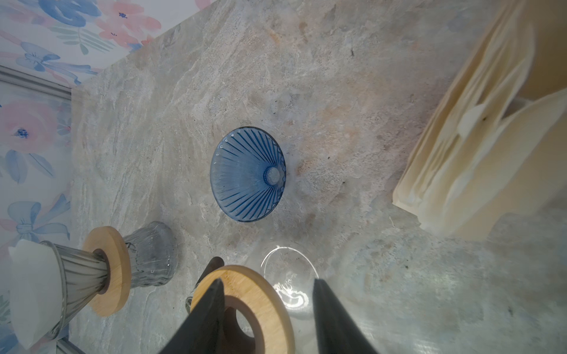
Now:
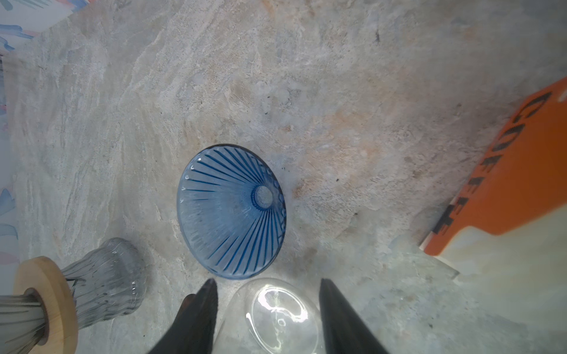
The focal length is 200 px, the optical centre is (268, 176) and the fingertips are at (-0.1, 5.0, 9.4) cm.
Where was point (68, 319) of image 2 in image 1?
[125, 268]
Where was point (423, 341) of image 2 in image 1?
[401, 280]
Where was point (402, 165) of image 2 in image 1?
[375, 141]
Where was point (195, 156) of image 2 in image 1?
[224, 138]
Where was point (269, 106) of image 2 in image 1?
[276, 108]
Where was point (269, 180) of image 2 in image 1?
[279, 159]
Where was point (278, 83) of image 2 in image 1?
[283, 90]
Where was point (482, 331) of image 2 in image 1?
[446, 265]
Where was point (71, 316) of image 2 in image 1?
[127, 267]
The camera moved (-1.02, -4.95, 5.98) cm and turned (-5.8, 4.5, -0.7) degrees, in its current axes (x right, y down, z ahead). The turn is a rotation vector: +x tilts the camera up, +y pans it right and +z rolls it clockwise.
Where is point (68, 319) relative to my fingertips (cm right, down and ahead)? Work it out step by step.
Match in image 1: (125, 268)
Lens distortion: small
Without the rotation = (125, 268) rotated by (5.8, -4.5, 0.7) degrees = (105, 247)
Shift in y = 247 - 319 = -72 px
Pixels from centre = 247 - 176 = 71 px
Depth = (focal length * move down - pixels from centre * move ahead) / shift = (200 * (-4.95) - 71 * 5.98) / (-72) = (-990 - 424.58) / (-72) = -1414.58 / (-72) = 19.6 cm
Right of the camera: about -19.8 cm
Down from the camera: about 13.2 cm
Offset = (right, down, depth) - fingertips = (-19.8, 13.2, 19.6) - (-0.1, 5.0, 9.4) = (-19.7, 8.2, 10.2) cm
If I closed now, would that point be between the fingertips? no
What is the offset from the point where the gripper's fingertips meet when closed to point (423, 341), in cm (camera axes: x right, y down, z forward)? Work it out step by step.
Match in image 1: (401, 280)
Lens distortion: small
Without the rotation = (401, 280) rotated by (5.8, -4.5, 0.7) degrees = (373, 253)
Shift in y = 253 - 341 = -88 px
Pixels from centre = 253 - 176 = 77 px
Depth = (focal length * move down - pixels from centre * move ahead) / shift = (200 * (-4.95) - 77 * 5.98) / (-88) = (-990 - 460.46) / (-88) = -1450.46 / (-88) = 16.5 cm
Right of the camera: about 12.9 cm
Down from the camera: about 12.8 cm
Offset = (right, down, depth) - fingertips = (12.9, 12.8, 16.5) - (-0.1, 5.0, 9.4) = (13.0, 7.8, 7.1) cm
If I closed now, would that point be between the fingertips? no
